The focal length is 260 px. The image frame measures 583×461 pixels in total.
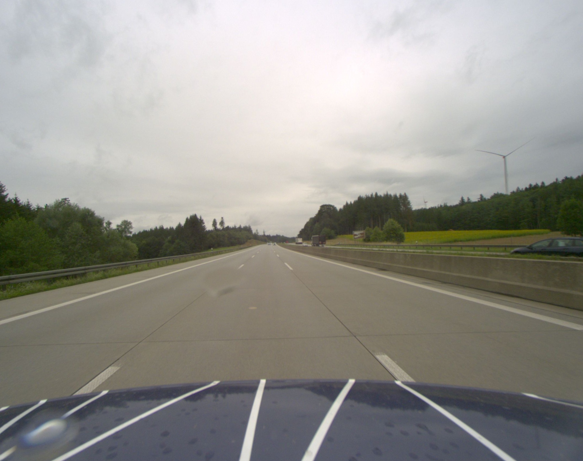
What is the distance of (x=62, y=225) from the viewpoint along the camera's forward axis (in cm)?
3842

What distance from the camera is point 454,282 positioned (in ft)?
31.5

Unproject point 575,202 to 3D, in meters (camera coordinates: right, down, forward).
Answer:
(51.05, -4.73, 54.44)

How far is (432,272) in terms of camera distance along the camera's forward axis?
10.9m

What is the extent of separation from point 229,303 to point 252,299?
79 centimetres

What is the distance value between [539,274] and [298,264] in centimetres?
1526

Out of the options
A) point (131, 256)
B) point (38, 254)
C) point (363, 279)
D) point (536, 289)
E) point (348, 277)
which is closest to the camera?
point (536, 289)

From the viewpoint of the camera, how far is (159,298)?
321 inches

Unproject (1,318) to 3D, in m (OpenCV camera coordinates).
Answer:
(-7.70, 2.30, 6.01)

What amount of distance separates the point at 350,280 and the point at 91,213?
46.4 metres

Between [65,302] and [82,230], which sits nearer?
[65,302]

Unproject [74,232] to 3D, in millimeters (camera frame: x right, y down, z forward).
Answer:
(-33738, 204, 37418)

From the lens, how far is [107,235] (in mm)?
44019

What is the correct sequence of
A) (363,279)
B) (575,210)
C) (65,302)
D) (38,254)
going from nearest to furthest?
1. (65,302)
2. (363,279)
3. (38,254)
4. (575,210)

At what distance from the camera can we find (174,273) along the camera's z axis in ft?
52.9

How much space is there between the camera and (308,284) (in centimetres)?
1064

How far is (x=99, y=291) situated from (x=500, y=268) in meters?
13.9

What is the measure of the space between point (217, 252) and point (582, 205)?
67052 mm

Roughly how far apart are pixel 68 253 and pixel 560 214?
86.3 metres

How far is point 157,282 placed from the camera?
481 inches

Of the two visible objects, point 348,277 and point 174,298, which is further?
point 348,277

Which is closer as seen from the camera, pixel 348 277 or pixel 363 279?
pixel 363 279

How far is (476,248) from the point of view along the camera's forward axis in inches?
1337
